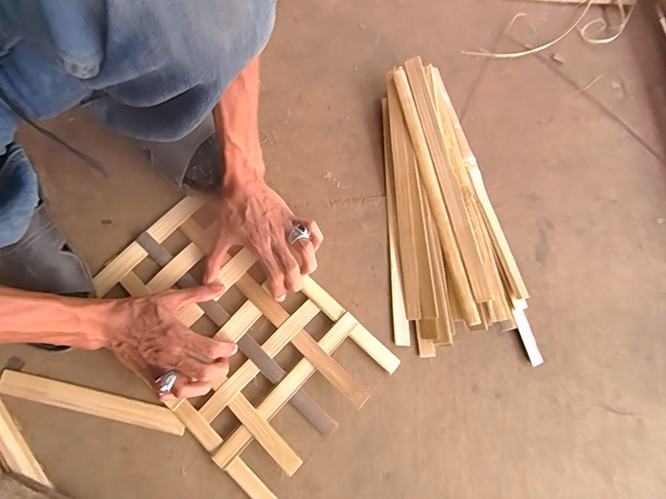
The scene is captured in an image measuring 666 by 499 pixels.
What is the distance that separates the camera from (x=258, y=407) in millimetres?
443

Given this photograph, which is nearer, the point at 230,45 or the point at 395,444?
the point at 230,45

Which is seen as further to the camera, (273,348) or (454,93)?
(454,93)

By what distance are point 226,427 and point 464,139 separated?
1.587ft

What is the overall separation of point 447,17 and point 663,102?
329mm

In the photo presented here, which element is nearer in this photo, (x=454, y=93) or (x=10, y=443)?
(x=10, y=443)

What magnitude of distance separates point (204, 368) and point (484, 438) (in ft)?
1.108

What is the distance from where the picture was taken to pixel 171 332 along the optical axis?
1.345ft

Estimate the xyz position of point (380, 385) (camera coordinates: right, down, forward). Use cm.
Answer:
(5.5, 16.5, 47.2)

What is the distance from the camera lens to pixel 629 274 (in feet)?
1.749

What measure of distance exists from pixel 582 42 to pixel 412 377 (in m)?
0.554

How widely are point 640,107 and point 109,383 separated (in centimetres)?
81.0

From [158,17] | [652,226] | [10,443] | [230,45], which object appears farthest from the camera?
[652,226]

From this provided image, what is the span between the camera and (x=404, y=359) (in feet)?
1.584

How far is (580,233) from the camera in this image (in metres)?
0.541

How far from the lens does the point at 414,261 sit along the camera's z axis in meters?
0.501

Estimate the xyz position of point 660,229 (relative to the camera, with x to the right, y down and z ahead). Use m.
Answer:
(0.432, -0.026, 0.550)

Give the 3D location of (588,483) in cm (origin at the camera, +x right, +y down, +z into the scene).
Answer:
(29.1, 26.9, 47.0)

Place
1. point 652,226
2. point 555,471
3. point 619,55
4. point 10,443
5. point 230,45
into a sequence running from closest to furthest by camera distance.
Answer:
1. point 230,45
2. point 10,443
3. point 555,471
4. point 652,226
5. point 619,55

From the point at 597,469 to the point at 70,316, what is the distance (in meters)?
0.610

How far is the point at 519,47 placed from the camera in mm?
607

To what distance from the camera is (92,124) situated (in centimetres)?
52.1

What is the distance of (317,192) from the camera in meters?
0.524
